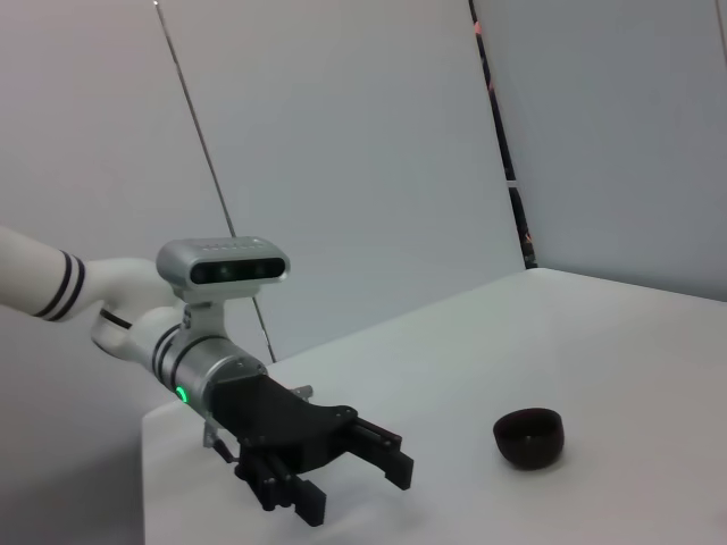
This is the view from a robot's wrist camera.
**Question:** Which one is closer to the lens, the spot at [548, 512] or the spot at [109, 365], in this image? Reply in plain English.
**Answer:** Closer: the spot at [548, 512]

**Question:** Which one is closer to the lens, the spot at [698, 31] or the spot at [70, 98], in this image? Reply in plain English.
**Answer:** Closer: the spot at [698, 31]

**Question:** Which one is closer to the lens, the spot at [186, 199] or the spot at [546, 234], in this image? Reply in plain English.
**Answer:** Closer: the spot at [186, 199]

**Question:** I want to know how far the spot at [36, 78] is from the camera. In m, please. Reply in plain English.
**Answer:** 0.756 meters from the camera.

**Question:** Determine the distance from the spot at [186, 199] to the spot at [548, 512]. In m, please. Reply in plain English.
**Answer:** Around 0.564 meters, point to point.

**Question:** Work out how far the spot at [36, 78] is from the spot at [698, 31]. In m, please. Reply in plain English.
**Answer:** ~0.675 meters

